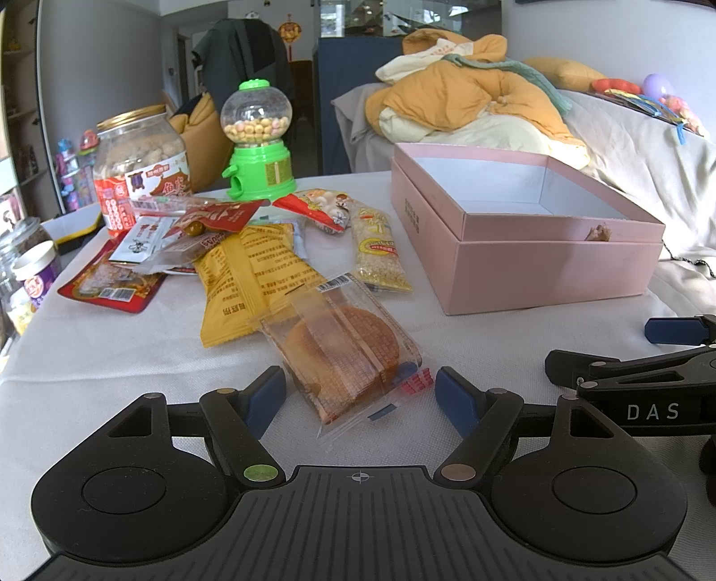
Could you estimate how much farther point x=299, y=220 is from the camera than point x=338, y=264? In millimetres, please.
46 mm, approximately.
So is point x=480, y=236 further from the camera than 300 mm, would you say?
no
Of the two, point x=606, y=179 and point x=216, y=297, which one is farther back?
Probably point x=606, y=179.
From the viewpoint of this shot, is point x=461, y=365 under 70 mm away?
no
Depth to point x=416, y=242, please. In millimetres, please.
Depth: 260 mm.
distance point x=299, y=220 and point x=416, y=242
In millimetres, please.
Looks like 110 mm.
How far apart are point x=606, y=179 and point x=216, y=297 in real space, point to point? In millimetres, please.
Roughly 1076 mm in a straight line.
